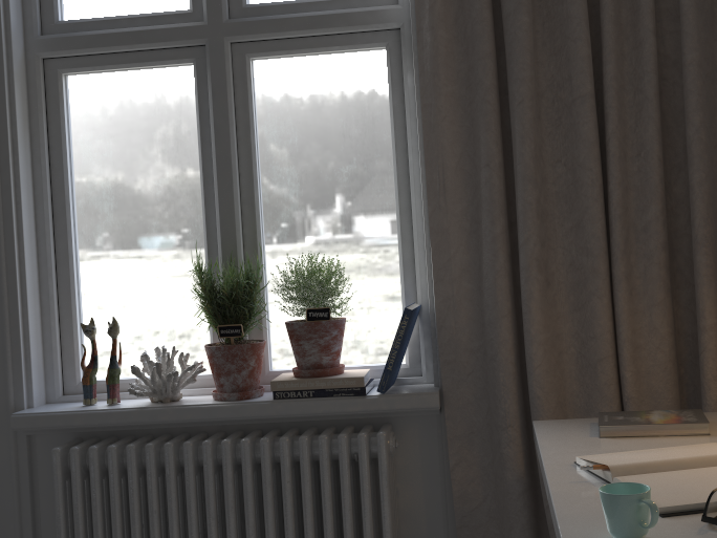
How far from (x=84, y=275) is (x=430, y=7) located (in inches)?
46.5

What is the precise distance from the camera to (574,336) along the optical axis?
7.09 feet

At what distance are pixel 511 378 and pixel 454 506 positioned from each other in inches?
14.1

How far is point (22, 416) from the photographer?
7.85 ft

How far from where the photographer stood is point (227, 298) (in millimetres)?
2348

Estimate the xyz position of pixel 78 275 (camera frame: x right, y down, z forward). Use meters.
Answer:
(-0.76, 0.02, 2.59)

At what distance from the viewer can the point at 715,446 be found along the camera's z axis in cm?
156

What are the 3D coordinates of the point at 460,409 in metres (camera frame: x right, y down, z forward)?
(0.25, 0.34, 2.25)

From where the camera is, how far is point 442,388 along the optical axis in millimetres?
2255

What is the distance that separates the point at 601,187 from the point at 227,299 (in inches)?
37.5

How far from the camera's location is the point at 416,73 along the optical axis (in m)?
2.33

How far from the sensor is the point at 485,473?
2.23 m

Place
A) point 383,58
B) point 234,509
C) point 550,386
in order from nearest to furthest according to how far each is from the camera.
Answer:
point 550,386
point 234,509
point 383,58

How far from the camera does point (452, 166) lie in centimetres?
222

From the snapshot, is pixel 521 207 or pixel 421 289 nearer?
pixel 521 207

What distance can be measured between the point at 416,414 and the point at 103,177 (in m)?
1.07

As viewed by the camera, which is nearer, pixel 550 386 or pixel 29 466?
pixel 550 386

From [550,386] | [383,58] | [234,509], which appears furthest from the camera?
[383,58]

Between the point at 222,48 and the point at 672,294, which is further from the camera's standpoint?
the point at 222,48

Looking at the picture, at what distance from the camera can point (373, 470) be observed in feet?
7.57

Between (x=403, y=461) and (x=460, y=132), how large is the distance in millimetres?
833

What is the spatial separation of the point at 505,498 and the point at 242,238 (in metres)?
0.95

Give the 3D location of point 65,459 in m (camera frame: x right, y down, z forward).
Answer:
(-0.72, 0.47, 2.36)
